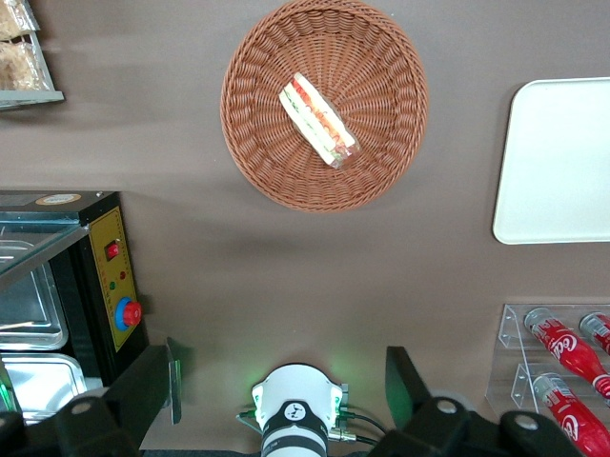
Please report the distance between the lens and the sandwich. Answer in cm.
48.9

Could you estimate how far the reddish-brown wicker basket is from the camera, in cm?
57.4

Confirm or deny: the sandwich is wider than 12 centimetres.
no

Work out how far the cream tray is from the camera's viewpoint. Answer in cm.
59.3

